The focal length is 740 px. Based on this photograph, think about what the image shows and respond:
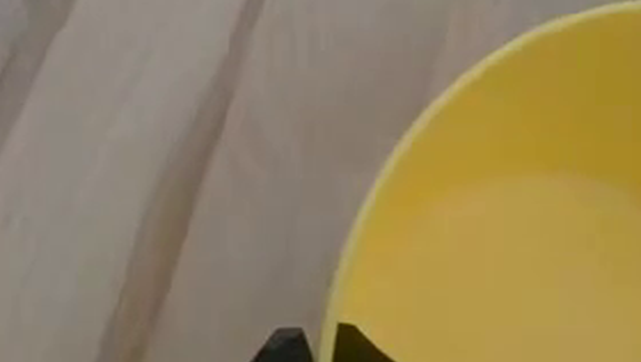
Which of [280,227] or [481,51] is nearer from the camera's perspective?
[280,227]

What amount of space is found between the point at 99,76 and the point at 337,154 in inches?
2.42

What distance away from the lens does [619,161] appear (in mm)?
135

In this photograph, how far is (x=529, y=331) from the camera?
13.3 centimetres

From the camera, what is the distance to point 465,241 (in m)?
0.13

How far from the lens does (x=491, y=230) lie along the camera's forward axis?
13.1 centimetres

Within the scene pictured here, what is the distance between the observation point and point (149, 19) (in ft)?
0.62

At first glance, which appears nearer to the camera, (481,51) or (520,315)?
(520,315)

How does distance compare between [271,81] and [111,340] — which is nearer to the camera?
[111,340]

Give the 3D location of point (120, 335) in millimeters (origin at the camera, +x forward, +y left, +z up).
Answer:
(149, 42, -32)

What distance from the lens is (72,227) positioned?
15.9cm

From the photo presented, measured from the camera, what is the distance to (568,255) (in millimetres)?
136

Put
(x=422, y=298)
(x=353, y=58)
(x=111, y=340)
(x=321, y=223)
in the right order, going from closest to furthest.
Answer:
(x=422, y=298) → (x=111, y=340) → (x=321, y=223) → (x=353, y=58)

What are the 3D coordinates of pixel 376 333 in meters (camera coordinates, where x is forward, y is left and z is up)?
(0.121, -0.009, -0.025)

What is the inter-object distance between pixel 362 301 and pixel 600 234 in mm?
48

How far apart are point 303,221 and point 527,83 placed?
0.218 ft

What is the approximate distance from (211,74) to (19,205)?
5.7 cm

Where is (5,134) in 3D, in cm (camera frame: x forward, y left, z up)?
(16.7, 7.4, 1.1)

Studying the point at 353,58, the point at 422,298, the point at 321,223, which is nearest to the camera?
the point at 422,298

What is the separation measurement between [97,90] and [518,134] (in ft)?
0.33

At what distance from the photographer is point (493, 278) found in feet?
0.43

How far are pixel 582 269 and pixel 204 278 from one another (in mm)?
75

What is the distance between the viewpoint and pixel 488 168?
12.9cm
